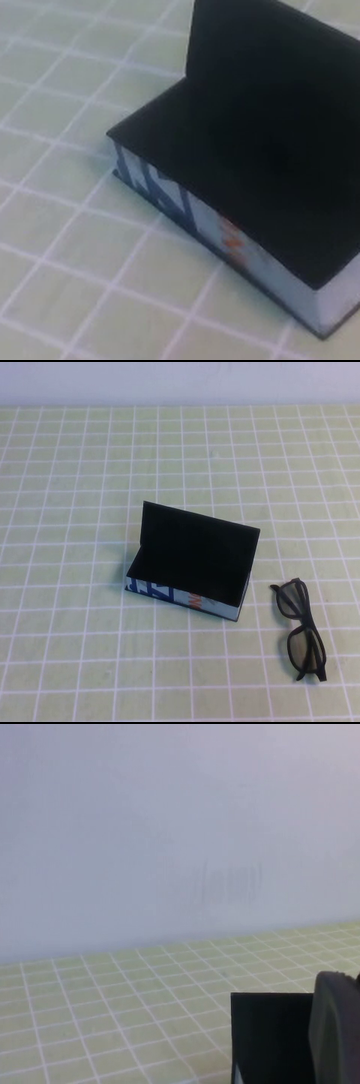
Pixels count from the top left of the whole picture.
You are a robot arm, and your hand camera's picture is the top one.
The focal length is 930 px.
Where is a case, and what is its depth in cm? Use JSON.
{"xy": [283, 153], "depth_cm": 48.4}
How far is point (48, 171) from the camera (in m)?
0.562
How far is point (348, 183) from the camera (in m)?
0.457
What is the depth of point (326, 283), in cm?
42.1
